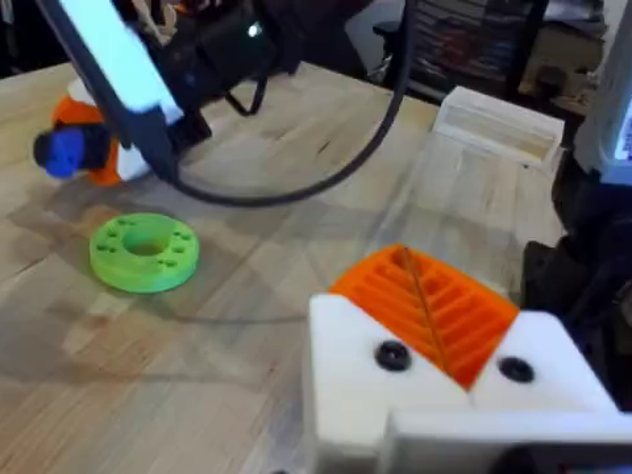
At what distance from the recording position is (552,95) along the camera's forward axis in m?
1.74

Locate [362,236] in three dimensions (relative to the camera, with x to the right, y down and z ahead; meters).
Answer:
(0.050, -0.001, 0.521)

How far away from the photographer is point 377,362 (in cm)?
11.2

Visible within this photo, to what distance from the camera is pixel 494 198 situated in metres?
0.67

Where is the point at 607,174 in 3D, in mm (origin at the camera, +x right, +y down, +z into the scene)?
(223, -48, 383)

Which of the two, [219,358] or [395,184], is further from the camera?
[395,184]

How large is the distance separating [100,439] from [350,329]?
23.4 centimetres

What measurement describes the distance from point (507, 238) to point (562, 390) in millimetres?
503

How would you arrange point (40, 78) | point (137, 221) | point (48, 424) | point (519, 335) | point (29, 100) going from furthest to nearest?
point (40, 78) → point (29, 100) → point (137, 221) → point (48, 424) → point (519, 335)

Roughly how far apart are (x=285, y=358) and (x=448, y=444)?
286 millimetres

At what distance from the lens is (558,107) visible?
1698mm

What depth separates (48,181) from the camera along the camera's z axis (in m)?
0.48

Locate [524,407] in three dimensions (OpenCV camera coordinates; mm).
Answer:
(45, 37, 105)

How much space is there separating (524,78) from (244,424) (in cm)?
179.0

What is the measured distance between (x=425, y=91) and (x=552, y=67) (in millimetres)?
432

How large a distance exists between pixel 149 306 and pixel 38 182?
210 millimetres

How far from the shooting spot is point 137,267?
1.241 feet

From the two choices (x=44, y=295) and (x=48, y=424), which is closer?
(x=48, y=424)

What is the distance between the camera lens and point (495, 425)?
0.09m

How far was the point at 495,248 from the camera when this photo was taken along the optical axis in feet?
1.84

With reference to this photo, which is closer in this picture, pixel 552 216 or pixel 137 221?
pixel 137 221

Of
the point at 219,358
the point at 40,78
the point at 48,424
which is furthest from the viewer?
the point at 40,78

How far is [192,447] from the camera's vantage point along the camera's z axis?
291 millimetres
